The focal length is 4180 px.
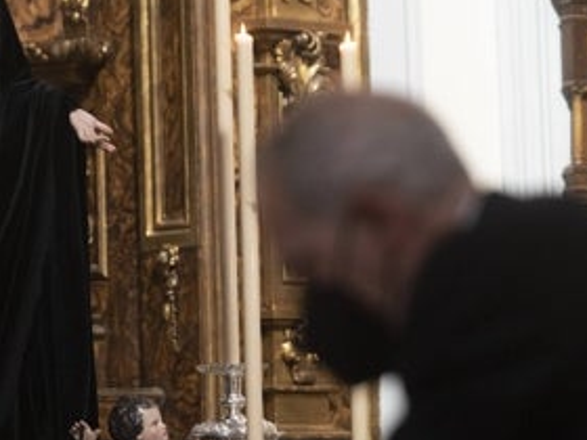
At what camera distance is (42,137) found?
9.92m

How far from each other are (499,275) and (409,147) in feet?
0.55

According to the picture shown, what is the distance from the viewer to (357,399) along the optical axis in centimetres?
853

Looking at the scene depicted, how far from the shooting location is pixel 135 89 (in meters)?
11.8

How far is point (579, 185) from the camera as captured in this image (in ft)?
41.8

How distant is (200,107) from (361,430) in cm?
279

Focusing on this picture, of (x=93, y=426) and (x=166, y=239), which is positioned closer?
(x=93, y=426)

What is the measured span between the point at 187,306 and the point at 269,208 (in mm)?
7466

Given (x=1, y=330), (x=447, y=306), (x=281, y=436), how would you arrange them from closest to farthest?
(x=447, y=306)
(x=1, y=330)
(x=281, y=436)

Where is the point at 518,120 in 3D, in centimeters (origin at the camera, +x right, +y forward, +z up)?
(69, 1276, 30)

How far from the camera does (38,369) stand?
979cm

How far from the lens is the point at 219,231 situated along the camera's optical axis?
11531 mm

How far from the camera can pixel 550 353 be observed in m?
3.84

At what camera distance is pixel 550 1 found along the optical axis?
12.9m

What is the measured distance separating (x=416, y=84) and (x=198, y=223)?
1.16 metres

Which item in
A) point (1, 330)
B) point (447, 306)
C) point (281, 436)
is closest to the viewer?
point (447, 306)

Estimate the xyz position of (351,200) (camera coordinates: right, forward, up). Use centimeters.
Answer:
(5, 397, 2)

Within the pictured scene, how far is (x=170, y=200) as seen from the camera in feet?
38.4

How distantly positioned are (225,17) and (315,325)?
16.5ft

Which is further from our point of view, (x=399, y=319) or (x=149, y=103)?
(x=149, y=103)

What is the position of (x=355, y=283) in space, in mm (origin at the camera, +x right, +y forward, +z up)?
(60, 4067, -62)

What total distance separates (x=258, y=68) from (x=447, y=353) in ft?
26.0
